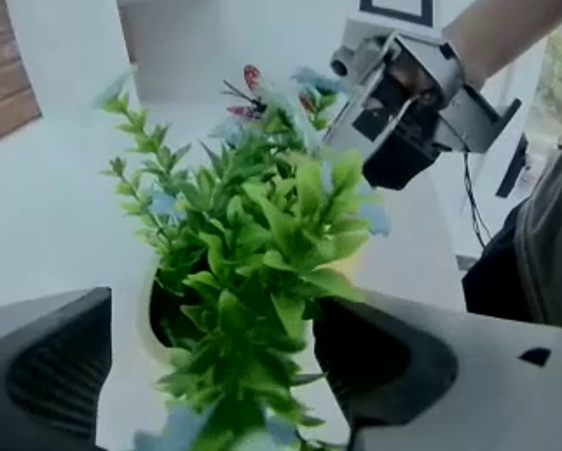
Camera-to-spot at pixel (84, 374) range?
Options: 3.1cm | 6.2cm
6.2cm
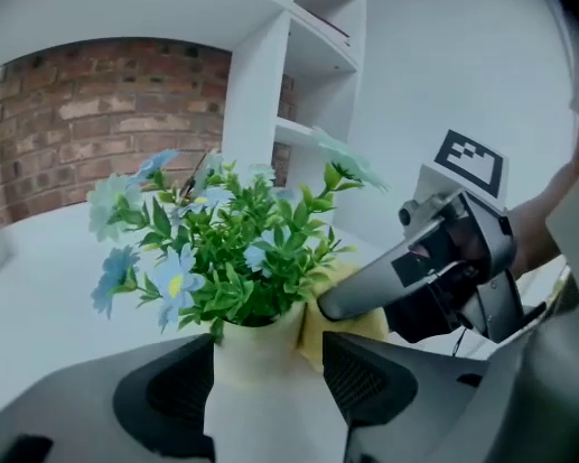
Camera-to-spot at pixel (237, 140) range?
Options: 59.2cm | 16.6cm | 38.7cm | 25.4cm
38.7cm
